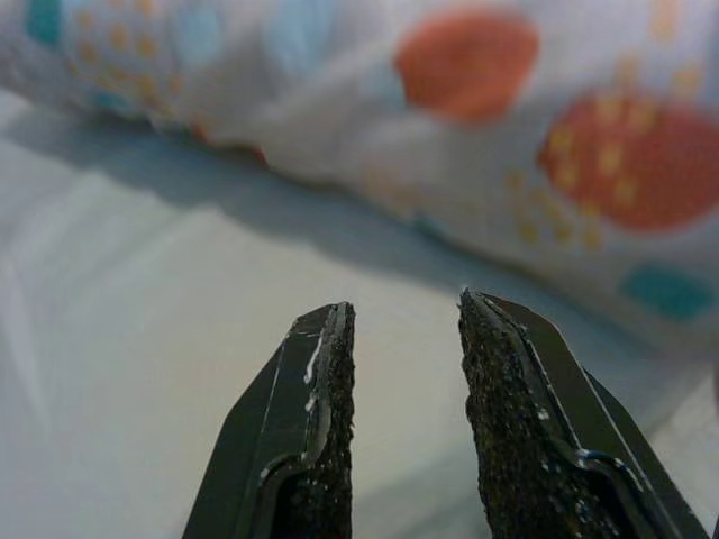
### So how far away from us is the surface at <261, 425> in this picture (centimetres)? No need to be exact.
The surface at <261, 425> sits about 7 centimetres away.

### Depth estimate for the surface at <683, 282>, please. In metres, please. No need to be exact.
I'd say 0.19 metres.

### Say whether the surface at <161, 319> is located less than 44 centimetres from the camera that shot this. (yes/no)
Yes

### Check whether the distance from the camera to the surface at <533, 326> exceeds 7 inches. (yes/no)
No

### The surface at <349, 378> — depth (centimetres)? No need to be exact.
Maybe 9 centimetres.

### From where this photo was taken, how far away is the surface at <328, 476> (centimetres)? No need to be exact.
I'd estimate 7 centimetres.

